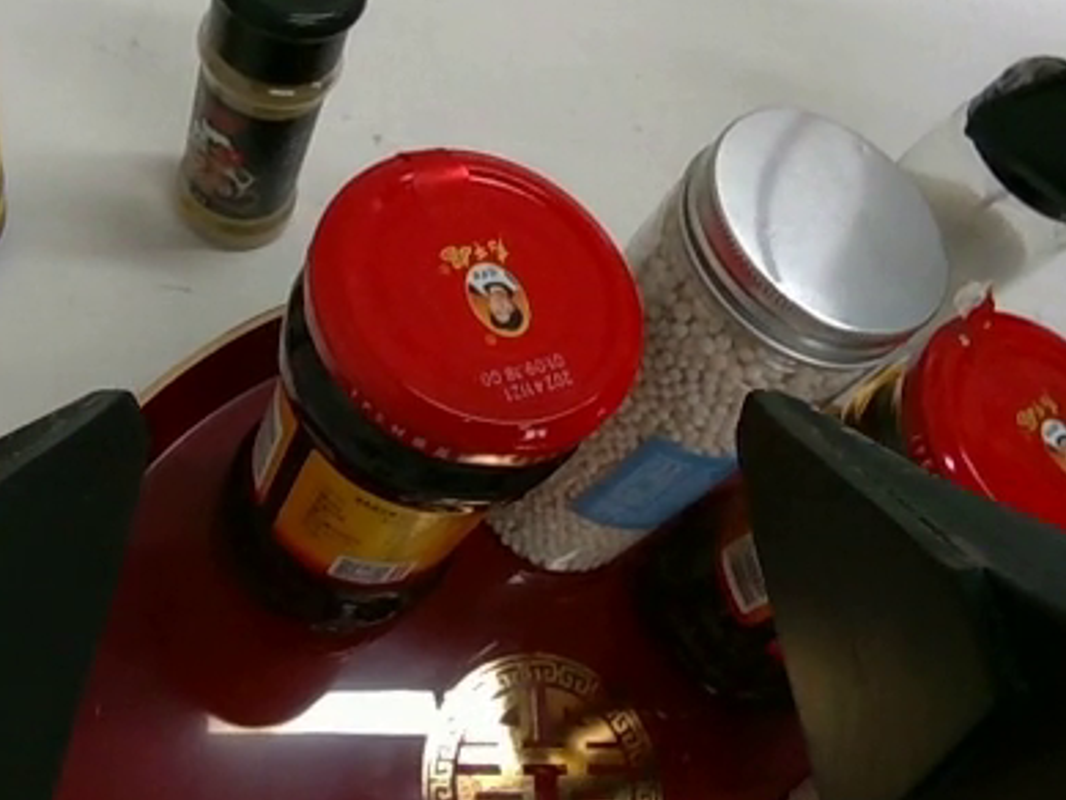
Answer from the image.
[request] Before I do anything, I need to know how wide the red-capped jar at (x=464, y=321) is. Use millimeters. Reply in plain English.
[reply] From the image, the width of the red-capped jar at (x=464, y=321) is estimated at 57 millimeters.
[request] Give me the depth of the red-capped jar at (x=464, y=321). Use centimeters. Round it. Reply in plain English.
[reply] In this image, the depth of the red-capped jar at (x=464, y=321) is roughly 19 centimeters.
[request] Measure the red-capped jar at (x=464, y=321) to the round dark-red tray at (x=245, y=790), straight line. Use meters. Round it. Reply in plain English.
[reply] Straight-line distance, the red-capped jar at (x=464, y=321) to the round dark-red tray at (x=245, y=790): 0.15 meters.
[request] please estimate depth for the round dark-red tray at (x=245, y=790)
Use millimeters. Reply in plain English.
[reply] Measured from the camera, the round dark-red tray at (x=245, y=790) is 266 millimeters away.
